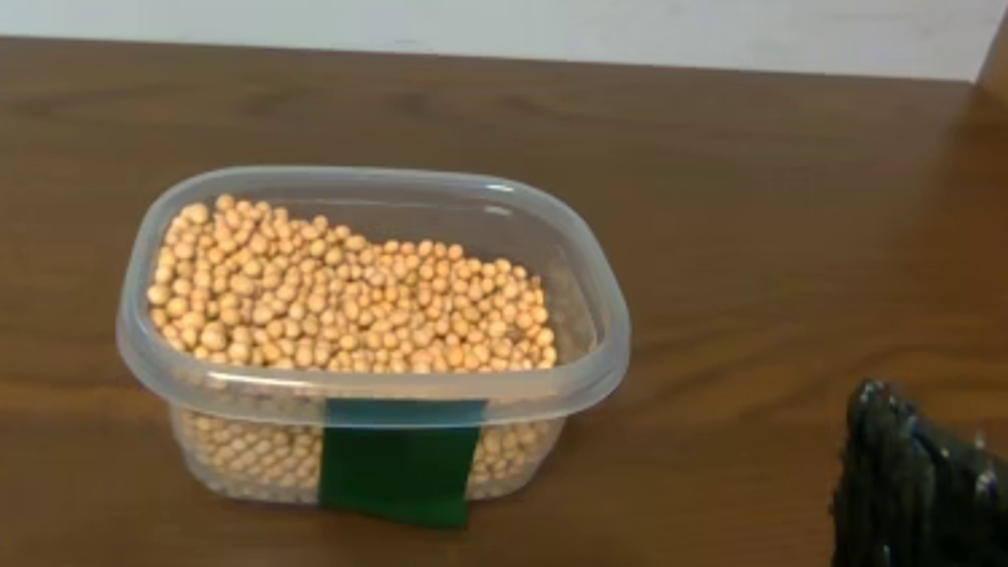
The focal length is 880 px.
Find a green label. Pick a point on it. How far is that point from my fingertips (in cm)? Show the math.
Where the fingertips would meet: pixel (385, 506), depth ~ 9.5 cm
Green label: pixel (399, 471), depth ~ 26.8 cm
Ahead = object depth - fingertip depth = 26.8 - 9.5 = 17.3 cm
Right of the fingertips ~ 0.4 cm
Down from the fingertips ~ 5.3 cm
Straight-line distance = sqrt(ahead**2 + right**2 + down**2) = sqrt(17.3**2 + 0.4**2 + 5.3**2) = 18.1 cm
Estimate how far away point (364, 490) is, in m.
0.275
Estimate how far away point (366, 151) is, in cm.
49.1
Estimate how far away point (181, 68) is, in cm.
56.7
